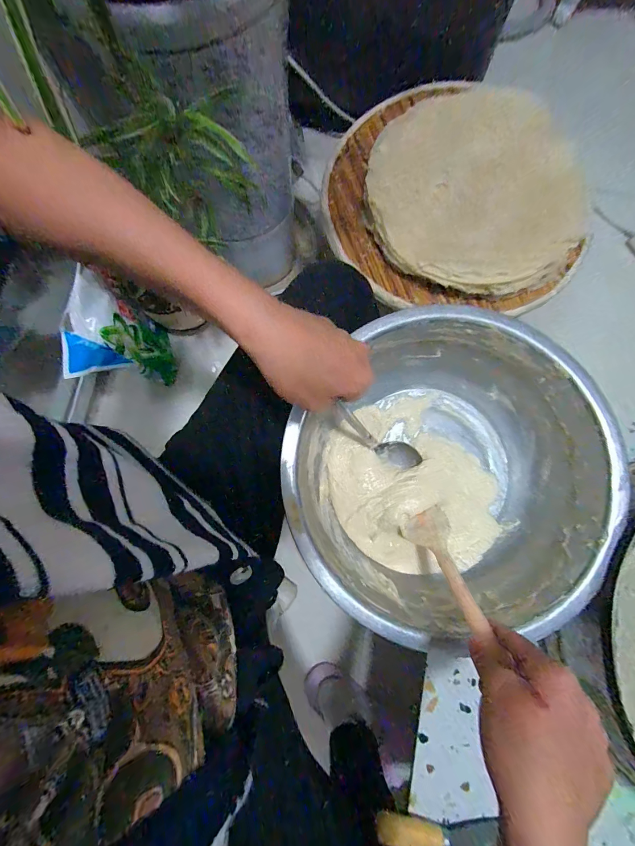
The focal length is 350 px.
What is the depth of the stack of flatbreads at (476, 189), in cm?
60.1
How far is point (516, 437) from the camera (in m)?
0.35
